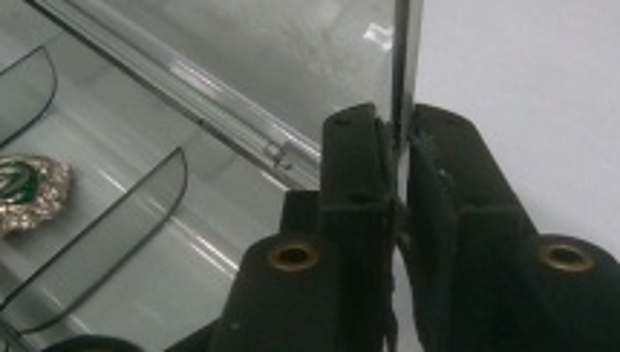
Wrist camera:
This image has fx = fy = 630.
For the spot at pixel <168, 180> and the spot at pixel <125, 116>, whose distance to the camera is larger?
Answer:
the spot at pixel <125, 116>
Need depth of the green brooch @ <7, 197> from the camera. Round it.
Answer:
18 centimeters
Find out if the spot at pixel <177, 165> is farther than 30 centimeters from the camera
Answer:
no
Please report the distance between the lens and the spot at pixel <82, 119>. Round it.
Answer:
20 centimeters
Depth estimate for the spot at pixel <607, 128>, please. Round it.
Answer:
21 centimeters
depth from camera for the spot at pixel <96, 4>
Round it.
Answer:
18 centimeters
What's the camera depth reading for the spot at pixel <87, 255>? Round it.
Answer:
17 centimeters
